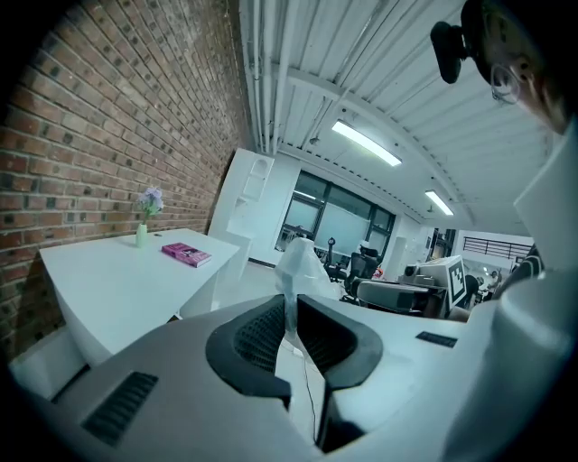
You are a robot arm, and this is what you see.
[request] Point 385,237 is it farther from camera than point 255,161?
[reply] yep
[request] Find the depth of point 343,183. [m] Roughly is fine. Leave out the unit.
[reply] 3.5
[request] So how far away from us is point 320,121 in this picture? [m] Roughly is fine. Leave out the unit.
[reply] 2.0
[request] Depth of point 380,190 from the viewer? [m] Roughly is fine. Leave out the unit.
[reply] 3.5
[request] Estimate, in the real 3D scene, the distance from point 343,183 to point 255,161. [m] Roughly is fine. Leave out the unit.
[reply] 2.7
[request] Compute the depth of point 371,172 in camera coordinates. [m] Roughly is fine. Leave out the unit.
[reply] 3.0
